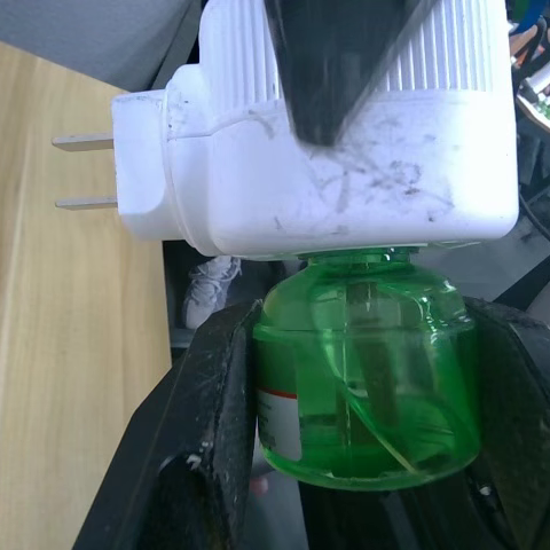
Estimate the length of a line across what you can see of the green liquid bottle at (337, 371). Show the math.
Actual span ~ 3.9 cm
Edges: (256, 375), (476, 365)
Span in the image = sqrt((476 - 256)**2 + (375 - 365)**2) = 220 px
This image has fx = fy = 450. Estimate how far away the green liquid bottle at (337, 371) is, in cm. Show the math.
Depth = focal length * actual span / span in the image = 450 * 3.9 / 220 = 8.0 cm
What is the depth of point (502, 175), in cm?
8.0
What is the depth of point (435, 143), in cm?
6.9
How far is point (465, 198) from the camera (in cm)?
7.1
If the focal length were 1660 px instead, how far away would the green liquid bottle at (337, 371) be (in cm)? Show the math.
Depth = focal length * actual span / span in the image = 1660 * 3.9 / 220 = 29.4 cm
